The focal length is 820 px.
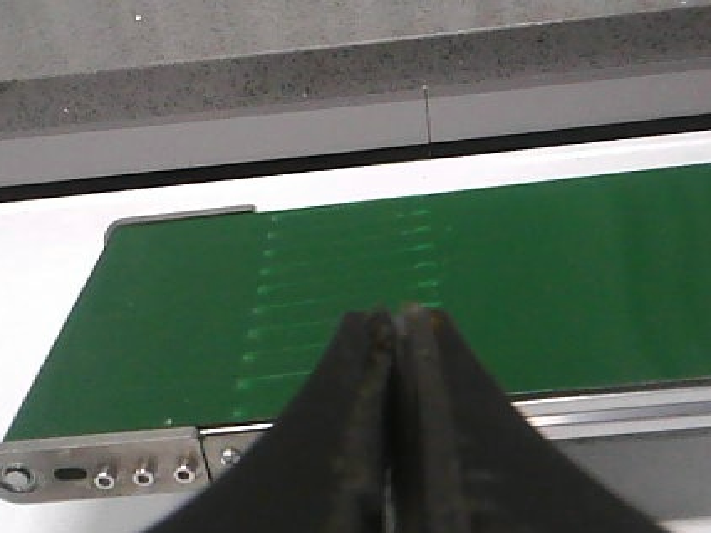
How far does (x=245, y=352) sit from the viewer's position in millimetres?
341

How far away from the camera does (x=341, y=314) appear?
0.35 meters

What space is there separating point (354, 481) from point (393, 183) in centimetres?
50.2

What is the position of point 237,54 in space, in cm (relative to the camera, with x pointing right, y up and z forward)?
(-8.1, 14.4, 55.2)

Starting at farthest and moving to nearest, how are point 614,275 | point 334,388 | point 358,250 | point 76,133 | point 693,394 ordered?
point 76,133 → point 358,250 → point 614,275 → point 693,394 → point 334,388

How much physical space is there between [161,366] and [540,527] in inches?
11.36

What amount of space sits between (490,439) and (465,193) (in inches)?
13.40

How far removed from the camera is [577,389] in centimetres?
29.5

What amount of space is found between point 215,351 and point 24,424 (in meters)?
0.07

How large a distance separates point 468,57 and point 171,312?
11.17 inches

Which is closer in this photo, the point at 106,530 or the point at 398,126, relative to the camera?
the point at 106,530

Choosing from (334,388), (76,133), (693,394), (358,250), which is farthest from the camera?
(76,133)

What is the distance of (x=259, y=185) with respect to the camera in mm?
599

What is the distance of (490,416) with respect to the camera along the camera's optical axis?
0.290 feet

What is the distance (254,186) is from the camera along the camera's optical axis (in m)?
0.60

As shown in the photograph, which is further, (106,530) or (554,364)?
(106,530)

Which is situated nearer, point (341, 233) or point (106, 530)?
point (106, 530)

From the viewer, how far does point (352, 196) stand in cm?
56.4

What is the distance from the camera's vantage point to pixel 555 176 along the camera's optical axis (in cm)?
55.1

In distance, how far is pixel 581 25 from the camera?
0.53m

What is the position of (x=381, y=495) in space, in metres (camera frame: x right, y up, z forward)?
(0.003, -0.022, 0.081)

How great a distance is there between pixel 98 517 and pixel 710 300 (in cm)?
27.0

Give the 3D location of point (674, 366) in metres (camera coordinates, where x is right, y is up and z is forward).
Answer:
(0.115, -0.036, 0.297)
